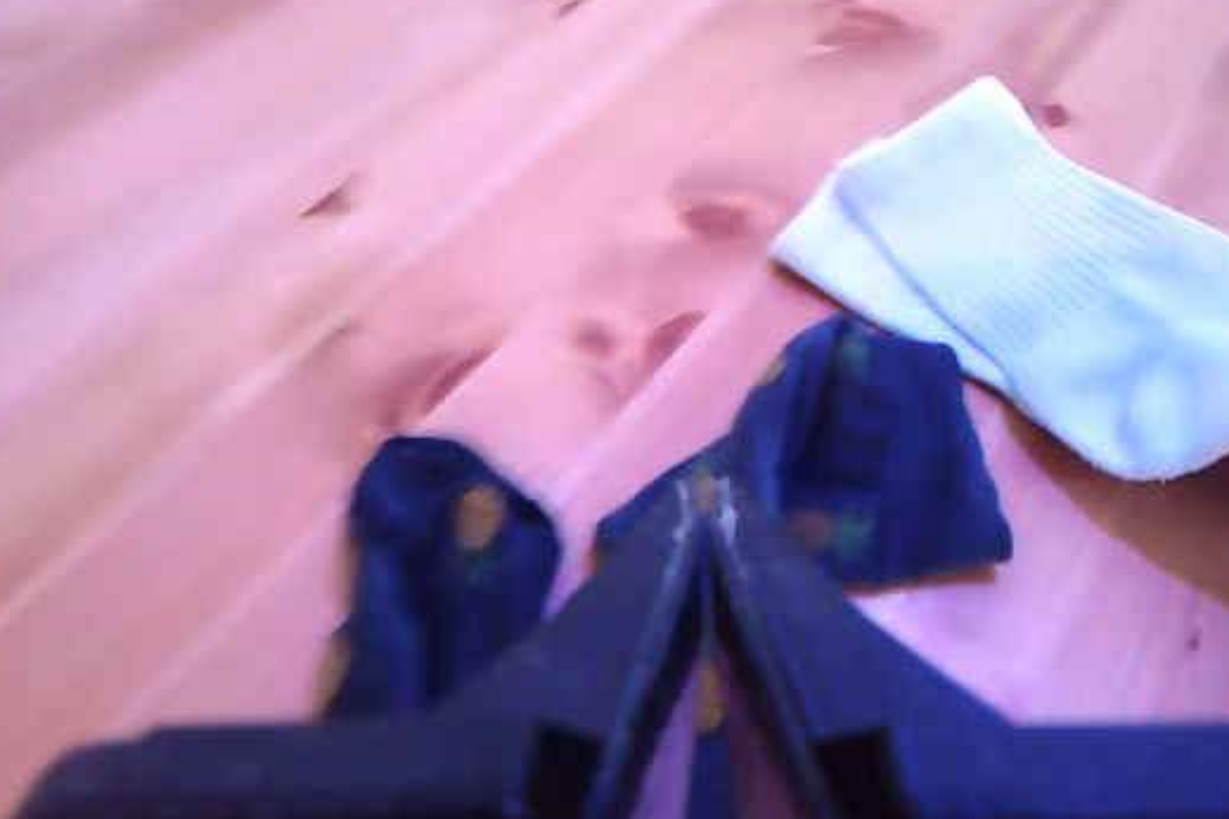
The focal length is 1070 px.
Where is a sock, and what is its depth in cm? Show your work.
Position in the image: (1156, 342)
Endpoints: (1057, 434), (1191, 219)
Apparent span = sqrt((1191 - 1057)**2 + (434 - 219)**2) = 253 px
True span ~ 7.4 cm
Distance from the camera = focal length * true span / apparent span = 1070 * 7.4 / 253 = 31.3 cm
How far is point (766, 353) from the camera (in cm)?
34.9
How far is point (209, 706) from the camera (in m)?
0.273
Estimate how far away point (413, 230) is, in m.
0.375
